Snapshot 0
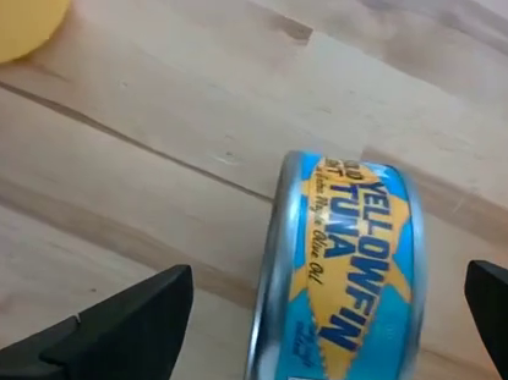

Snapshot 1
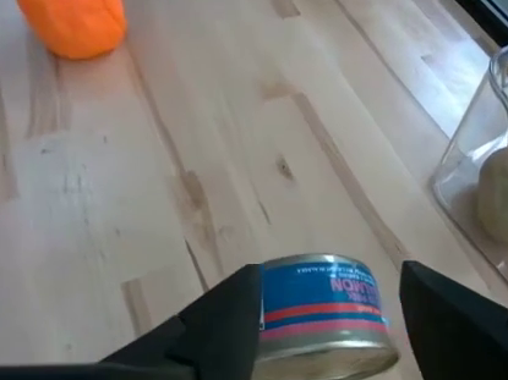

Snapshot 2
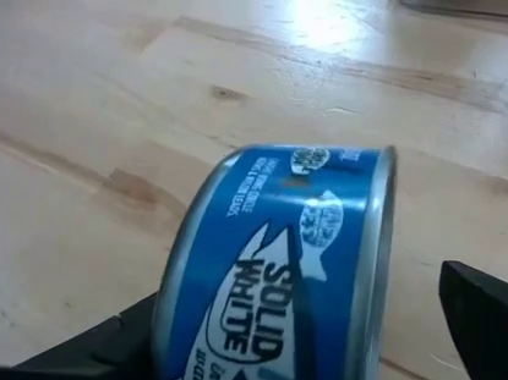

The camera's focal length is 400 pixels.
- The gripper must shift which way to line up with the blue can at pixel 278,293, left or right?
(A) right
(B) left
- (B) left
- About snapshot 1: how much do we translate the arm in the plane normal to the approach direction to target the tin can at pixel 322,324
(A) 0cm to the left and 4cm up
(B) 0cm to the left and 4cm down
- (B) 0cm to the left and 4cm down
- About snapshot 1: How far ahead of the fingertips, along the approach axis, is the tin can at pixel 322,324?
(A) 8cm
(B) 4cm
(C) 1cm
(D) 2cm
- (B) 4cm
